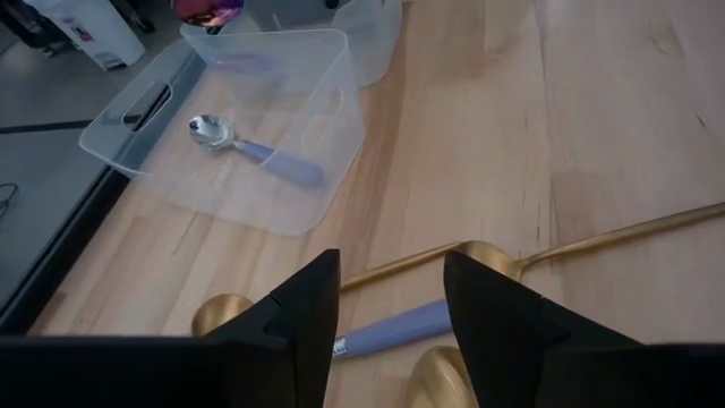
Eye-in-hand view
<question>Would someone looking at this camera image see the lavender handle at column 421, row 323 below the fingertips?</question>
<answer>Yes.</answer>
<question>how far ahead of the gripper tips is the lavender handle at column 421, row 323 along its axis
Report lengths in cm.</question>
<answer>Roughly 7.3 cm.</answer>
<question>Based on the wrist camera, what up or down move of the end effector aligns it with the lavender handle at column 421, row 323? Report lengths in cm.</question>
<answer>Move 7.5 cm down.</answer>
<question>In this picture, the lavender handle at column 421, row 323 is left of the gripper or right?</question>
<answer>Looks like right.</answer>
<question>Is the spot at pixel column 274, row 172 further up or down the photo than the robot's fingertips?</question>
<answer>The spot at pixel column 274, row 172 is further up in the photo.</answer>
